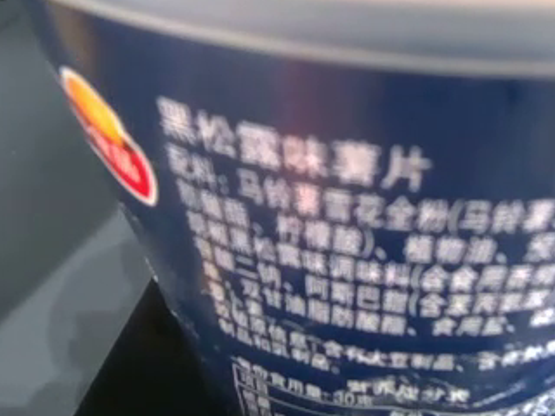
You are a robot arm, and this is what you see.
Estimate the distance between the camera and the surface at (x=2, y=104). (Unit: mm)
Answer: Roughly 333 millimetres.
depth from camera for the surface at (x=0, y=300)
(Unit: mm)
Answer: Roughly 267 millimetres.
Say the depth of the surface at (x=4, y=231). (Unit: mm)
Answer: Roughly 286 millimetres.
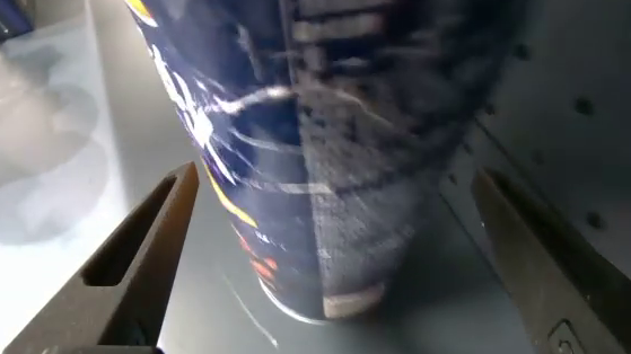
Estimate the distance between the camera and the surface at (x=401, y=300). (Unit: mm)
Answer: Roughly 180 millimetres.
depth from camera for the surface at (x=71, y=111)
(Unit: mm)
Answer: Roughly 256 millimetres.
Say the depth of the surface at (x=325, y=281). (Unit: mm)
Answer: Roughly 116 millimetres.
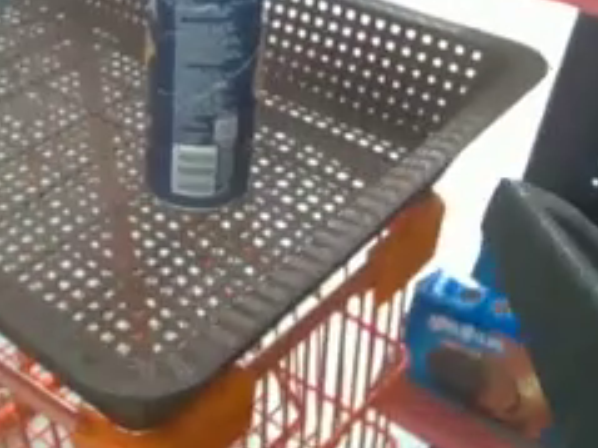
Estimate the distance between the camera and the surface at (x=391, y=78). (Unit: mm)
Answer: Roughly 580 millimetres.
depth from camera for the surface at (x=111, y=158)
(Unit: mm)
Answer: Roughly 536 millimetres.
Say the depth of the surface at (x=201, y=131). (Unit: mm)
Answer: Roughly 463 millimetres.
